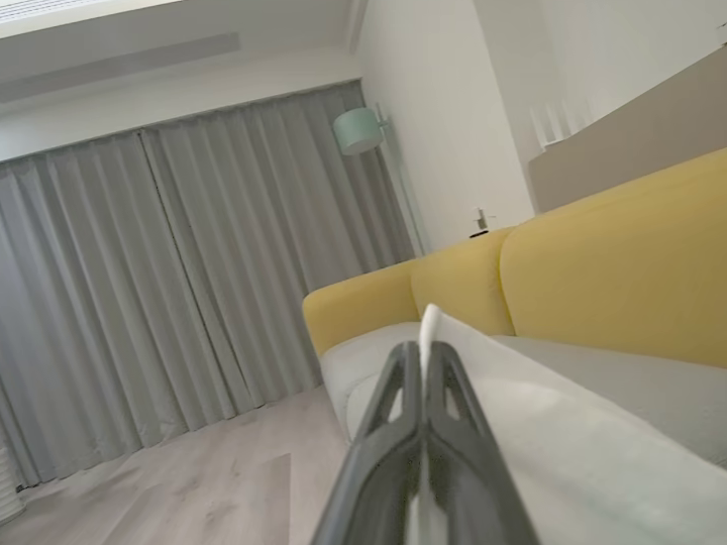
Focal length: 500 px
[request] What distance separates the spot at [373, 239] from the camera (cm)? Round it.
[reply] 365 centimeters.
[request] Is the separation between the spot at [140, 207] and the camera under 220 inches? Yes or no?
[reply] Yes.
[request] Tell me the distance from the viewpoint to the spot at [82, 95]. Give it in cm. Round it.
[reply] 338 centimeters from the camera.
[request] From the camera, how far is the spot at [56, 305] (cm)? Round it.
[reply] Estimated at 331 centimeters.
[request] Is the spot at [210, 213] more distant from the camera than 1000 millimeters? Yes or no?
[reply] Yes.
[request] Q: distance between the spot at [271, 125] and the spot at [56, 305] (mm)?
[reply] I get 1816 millimeters.
